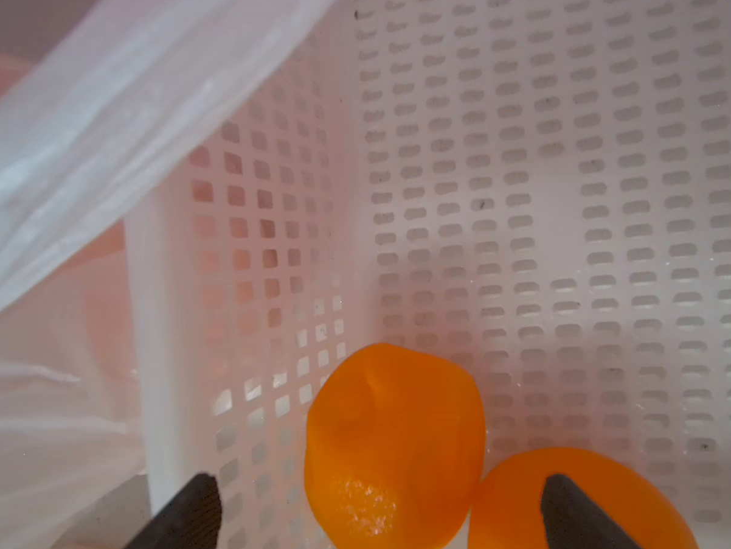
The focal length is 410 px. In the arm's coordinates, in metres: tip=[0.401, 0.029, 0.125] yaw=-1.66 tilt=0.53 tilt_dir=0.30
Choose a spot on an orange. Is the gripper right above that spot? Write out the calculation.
Orange: pixel (395, 441)
Spot straight below the gripper: (408, 430)
Error right in the image ~ -0.005 m
Error up in the image ~ -0.002 m
Image right, in the arm's axes = (cos(yaw), sin(yaw)) = (cos(-1.66), sin(-1.66)) = (-0.089, -0.996)
Image up, in the arm's axes = (-sin(yaw), cos(yaw)) = (0.996, -0.089)
Move = error right * image right + error up * image up = -0.005 * (-0.089, -0.996) + (-0.002) * (0.996, -0.089) = (-0.002, 0.005) m
Goal = tip + move = (0.401, 0.029) + (-0.002, 0.005) = (0.399, 0.034) m
Length of the move = sqrt((-0.002)**2 + 0.005**2) = 0.005 m
Lined up (within 0.02 m)? 0.005 < 0.02, so yes
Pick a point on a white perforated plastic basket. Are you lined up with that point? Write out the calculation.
White perforated plastic basket: pixel (602, 162)
Spot straight below the gripper: (408, 430)
Error right in the image ~ 0.077 m
Error up in the image ~ 0.097 m
Image right, in the arm's axes = (cos(yaw), sin(yaw)) = (cos(-1.66), sin(-1.66)) = (-0.089, -0.996)
Image up, in the arm's axes = (-sin(yaw), cos(yaw)) = (0.996, -0.089)
Move = error right * image right + error up * image up = 0.077 * (-0.089, -0.996) + 0.097 * (0.996, -0.089) = (0.090, -0.085) m
Goal = tip + move = (0.401, 0.029) + (0.090, -0.085) = (0.491, -0.056) m
Length of the move = sqrt(0.090**2 + (-0.085)**2) = 0.124 m
Lined up (within 0.02 m)? 0.124 >= 0.02, so no
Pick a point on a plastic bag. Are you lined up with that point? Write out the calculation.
Plastic bag: pixel (185, 38)
Spot straight below the gripper: (408, 430)
Error right in the image ~ -0.031 m
Error up in the image ~ 0.089 m
Image right, in the arm's axes = (cos(yaw), sin(yaw)) = (cos(-1.66), sin(-1.66)) = (-0.089, -0.996)
Image up, in the arm's axes = (-sin(yaw), cos(yaw)) = (0.996, -0.089)
Move = error right * image right + error up * image up = -0.031 * (-0.089, -0.996) + 0.089 * (0.996, -0.089) = (0.091, 0.023) m
Goal = tip + move = (0.401, 0.029) + (0.091, 0.023) = (0.492, 0.052) m
Length of the move = sqrt(0.091**2 + 0.023**2) = 0.094 m
Lined up (within 0.02 m)? 0.094 >= 0.02, so no
